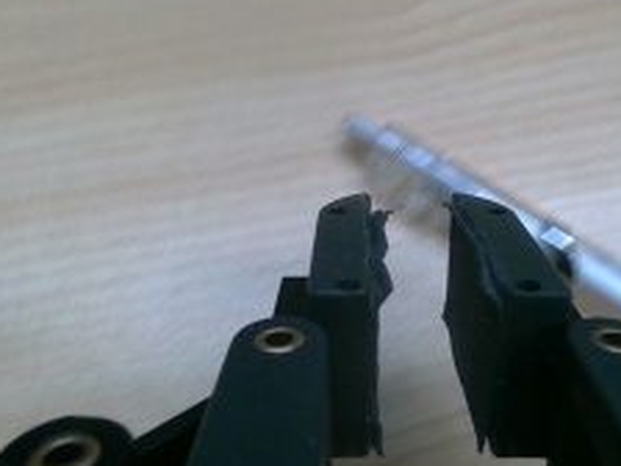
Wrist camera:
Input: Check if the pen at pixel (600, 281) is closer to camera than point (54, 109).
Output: yes
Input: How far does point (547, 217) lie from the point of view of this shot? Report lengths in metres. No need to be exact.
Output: Roughly 0.14 metres from the viewpoint.
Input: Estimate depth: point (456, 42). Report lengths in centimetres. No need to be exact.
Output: Estimated at 17 centimetres.
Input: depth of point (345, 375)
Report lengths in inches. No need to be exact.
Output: The camera is 3 inches from point (345, 375).
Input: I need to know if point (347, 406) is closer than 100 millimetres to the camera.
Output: yes
